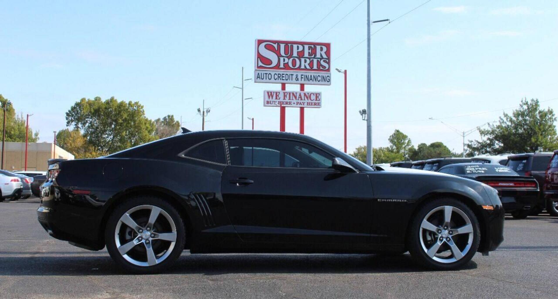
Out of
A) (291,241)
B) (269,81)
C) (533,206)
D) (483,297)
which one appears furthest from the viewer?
(269,81)

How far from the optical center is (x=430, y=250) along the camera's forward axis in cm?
540

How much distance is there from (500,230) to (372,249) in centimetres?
134

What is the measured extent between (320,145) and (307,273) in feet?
4.05

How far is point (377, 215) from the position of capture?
5367 mm

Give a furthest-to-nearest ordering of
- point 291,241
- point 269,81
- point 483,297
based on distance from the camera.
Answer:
point 269,81
point 291,241
point 483,297

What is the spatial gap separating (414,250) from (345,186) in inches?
35.2

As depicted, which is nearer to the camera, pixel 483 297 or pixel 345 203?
pixel 483 297

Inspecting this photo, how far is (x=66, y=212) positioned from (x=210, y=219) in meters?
1.33

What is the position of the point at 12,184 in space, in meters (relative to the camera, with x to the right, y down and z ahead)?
(-9.97, 1.29, 21.30)

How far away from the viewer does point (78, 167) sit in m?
5.36

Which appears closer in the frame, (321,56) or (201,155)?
(201,155)

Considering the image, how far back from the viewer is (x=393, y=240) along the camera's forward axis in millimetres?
5398

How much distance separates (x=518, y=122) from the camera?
55.2 m

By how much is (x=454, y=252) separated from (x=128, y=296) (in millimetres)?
3038

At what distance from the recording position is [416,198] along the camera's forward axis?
5.41 metres

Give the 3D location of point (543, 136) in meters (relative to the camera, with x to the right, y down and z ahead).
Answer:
(24.90, -1.23, 53.69)

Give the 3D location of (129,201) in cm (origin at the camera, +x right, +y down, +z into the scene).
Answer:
(-137, 48, 523)

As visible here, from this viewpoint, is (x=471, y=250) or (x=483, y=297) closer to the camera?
(x=483, y=297)

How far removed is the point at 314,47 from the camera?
85.0 feet

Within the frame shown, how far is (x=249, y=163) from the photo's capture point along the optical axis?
5.47 metres

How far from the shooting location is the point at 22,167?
77500mm

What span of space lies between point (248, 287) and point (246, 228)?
711 millimetres
